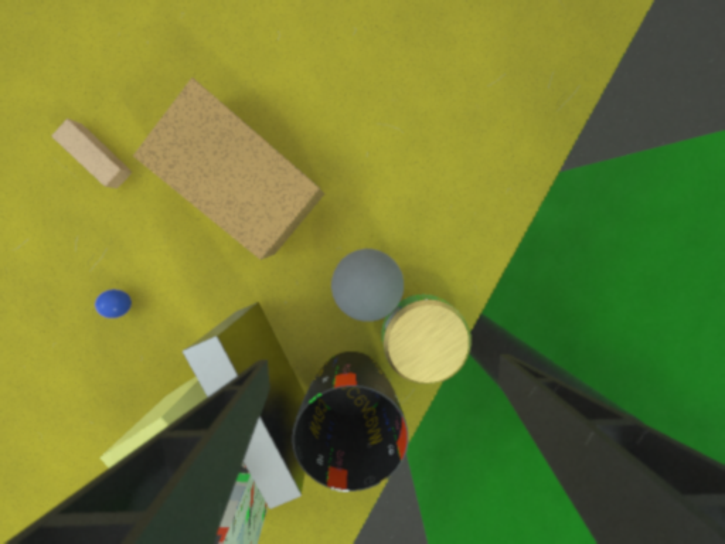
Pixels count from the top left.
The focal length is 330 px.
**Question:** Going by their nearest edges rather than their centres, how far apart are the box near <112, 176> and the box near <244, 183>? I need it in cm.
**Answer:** 3.5 cm

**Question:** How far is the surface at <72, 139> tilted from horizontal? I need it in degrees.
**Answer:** 0 deg

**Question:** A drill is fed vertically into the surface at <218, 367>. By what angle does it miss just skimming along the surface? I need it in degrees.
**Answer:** 90 deg

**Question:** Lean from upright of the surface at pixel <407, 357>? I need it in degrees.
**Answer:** 90 deg

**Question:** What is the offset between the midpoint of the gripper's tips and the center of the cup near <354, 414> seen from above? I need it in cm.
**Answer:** 11.1 cm

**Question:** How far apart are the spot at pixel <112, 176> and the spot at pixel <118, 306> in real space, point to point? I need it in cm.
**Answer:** 12.0 cm

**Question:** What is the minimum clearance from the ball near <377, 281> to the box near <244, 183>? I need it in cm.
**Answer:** 5.3 cm

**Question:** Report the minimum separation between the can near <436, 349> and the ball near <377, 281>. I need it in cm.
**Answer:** 0.7 cm

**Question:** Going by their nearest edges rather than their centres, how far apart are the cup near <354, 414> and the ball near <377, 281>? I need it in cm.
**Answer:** 3.9 cm

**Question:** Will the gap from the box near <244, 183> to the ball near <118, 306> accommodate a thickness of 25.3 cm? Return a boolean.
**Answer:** false

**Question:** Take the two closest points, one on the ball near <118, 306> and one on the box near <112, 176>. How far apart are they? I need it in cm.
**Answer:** 9.7 cm

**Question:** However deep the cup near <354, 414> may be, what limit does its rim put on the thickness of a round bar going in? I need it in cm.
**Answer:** 9.0 cm

